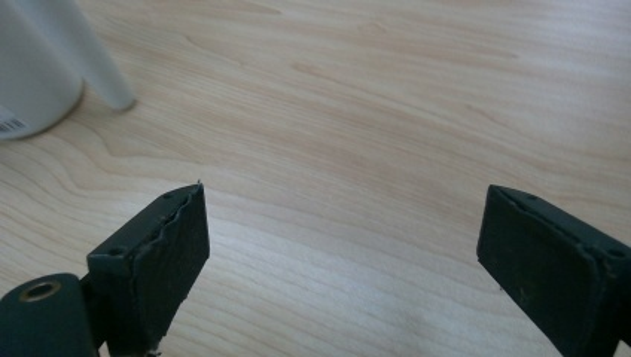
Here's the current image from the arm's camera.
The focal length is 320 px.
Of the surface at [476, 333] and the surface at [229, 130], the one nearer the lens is the surface at [476, 333].
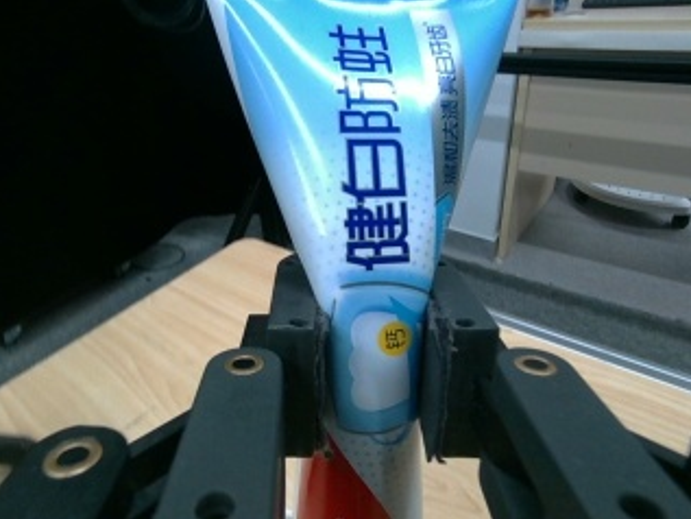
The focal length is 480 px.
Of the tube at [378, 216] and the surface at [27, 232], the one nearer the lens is the tube at [378, 216].
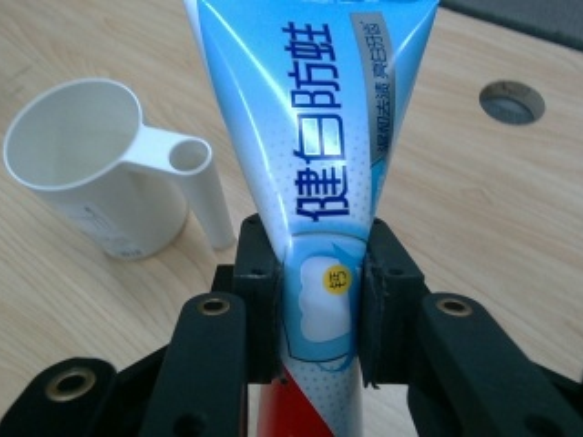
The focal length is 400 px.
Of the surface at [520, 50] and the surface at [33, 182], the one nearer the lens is the surface at [33, 182].
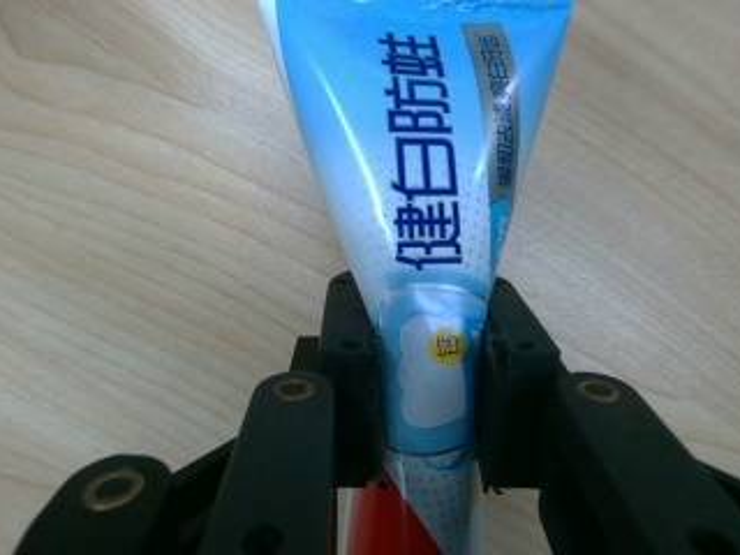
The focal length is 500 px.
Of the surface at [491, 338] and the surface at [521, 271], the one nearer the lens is the surface at [491, 338].
